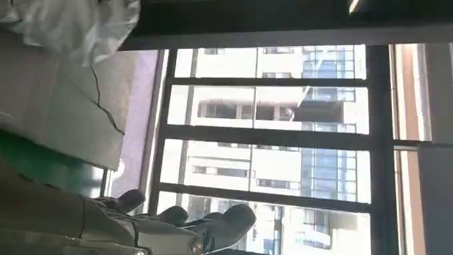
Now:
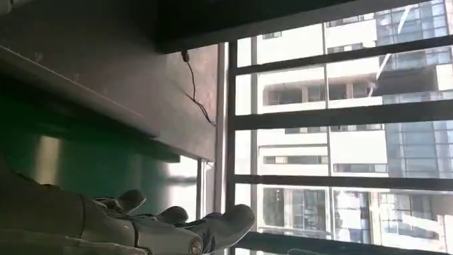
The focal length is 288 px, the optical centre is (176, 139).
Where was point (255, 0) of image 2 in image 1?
[149, 14]
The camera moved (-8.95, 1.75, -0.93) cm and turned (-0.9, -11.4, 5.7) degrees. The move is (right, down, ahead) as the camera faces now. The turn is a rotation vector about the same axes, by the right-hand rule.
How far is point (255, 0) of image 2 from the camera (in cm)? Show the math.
Same point in image 1: (149, 14)
Lens distortion: small
With the camera's turn undone = (149, 14) rotated by (0.9, 11.4, -5.7) degrees = (194, 9)
Shift in x = 194 - 255 = -61 px
Pixels from centre = 194 - 176 = 18 px
Depth = (focal length × move right - pixels from centre × move ahead) / shift = (288 × (-8.95) - 18 × (-0.93)) / (-61) = (-2577.6 - (-16.74)) / (-61) = -2560.86 / (-61) = 42.0 cm
